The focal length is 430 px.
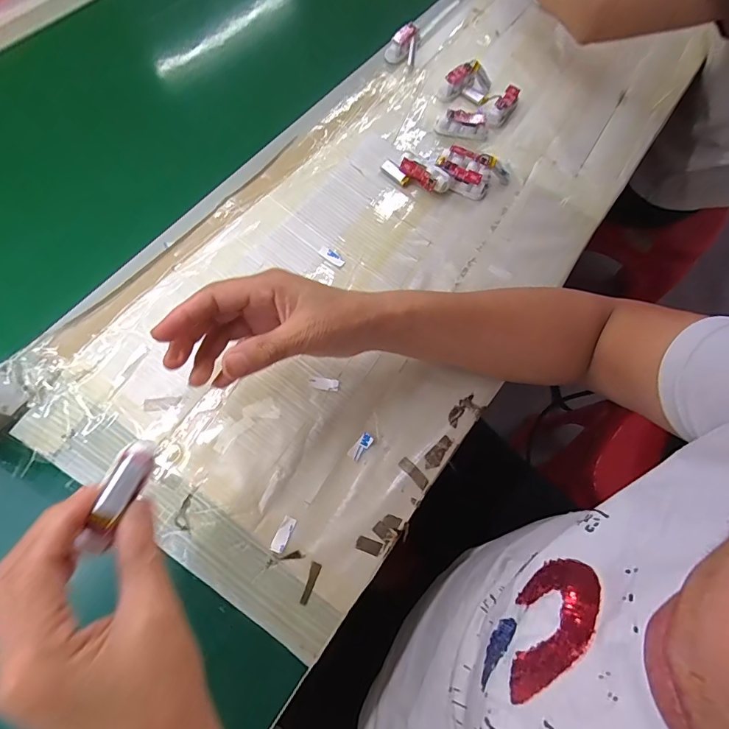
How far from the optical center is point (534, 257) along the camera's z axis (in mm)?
461

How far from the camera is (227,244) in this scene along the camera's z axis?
1.372 ft

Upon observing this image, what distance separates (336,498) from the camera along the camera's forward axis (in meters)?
0.350

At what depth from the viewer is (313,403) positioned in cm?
37.7

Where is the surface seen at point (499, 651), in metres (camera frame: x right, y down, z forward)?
(0.089, 0.189, 0.286)

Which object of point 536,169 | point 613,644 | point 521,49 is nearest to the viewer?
point 613,644

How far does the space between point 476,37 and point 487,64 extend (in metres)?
0.036

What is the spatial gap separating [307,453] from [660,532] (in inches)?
9.76

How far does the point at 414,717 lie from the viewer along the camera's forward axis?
0.366 meters

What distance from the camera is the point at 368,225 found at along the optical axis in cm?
44.8

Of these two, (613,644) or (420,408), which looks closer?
(613,644)

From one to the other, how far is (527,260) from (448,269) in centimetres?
8.9

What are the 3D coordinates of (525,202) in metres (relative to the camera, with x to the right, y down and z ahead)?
(0.178, -0.180, 0.481)

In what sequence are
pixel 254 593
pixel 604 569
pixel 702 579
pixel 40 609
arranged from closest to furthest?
pixel 702 579, pixel 40 609, pixel 604 569, pixel 254 593

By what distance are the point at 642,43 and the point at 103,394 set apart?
0.730 m

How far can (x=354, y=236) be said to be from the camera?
0.440 metres

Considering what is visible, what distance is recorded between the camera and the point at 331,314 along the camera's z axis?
0.292 meters

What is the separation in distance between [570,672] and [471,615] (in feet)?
0.490

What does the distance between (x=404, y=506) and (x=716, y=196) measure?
808mm

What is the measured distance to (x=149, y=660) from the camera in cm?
19.0

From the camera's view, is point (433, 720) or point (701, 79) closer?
point (433, 720)

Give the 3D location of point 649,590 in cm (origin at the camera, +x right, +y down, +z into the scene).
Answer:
(15.5, 12.3, 23.6)

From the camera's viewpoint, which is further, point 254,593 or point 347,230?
point 347,230
